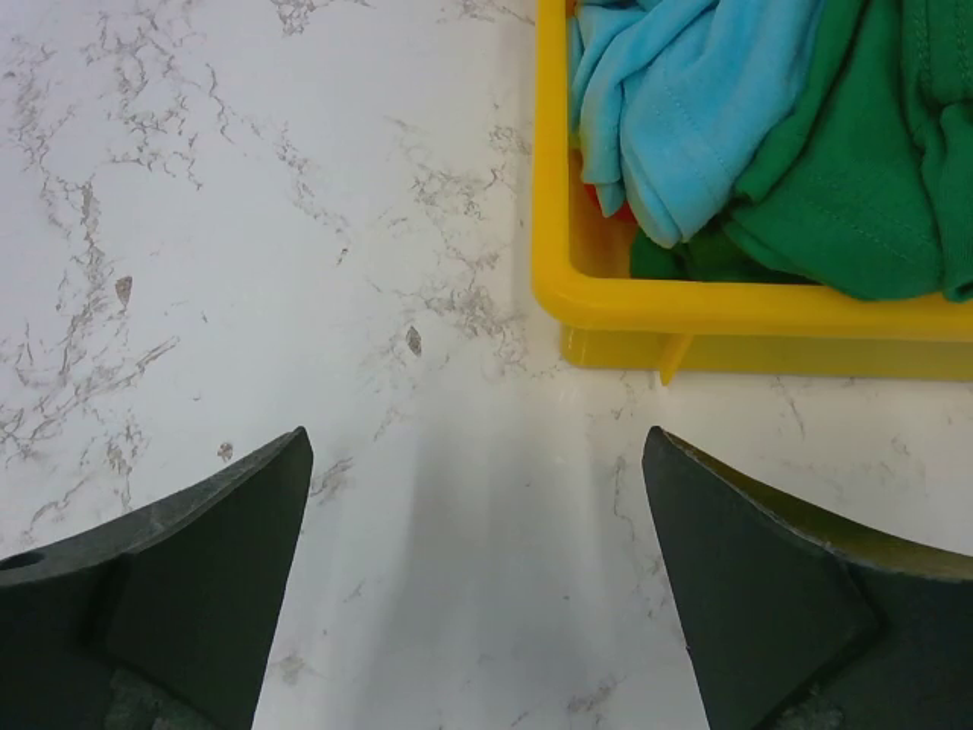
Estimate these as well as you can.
Using clock directions with 12 straight ahead, is the light blue shirt at pixel 684,107 nearer 3 o'clock or 9 o'clock for someone in front of the camera facing it?
Answer: 9 o'clock.
Would the test x < width / 2 evaluate to true for the green shirt at pixel 867,168?
Answer: No.
With the gripper at the image centre, which of its sides is more likely to bump the light blue shirt at pixel 684,107, right or left?
Answer: Right.
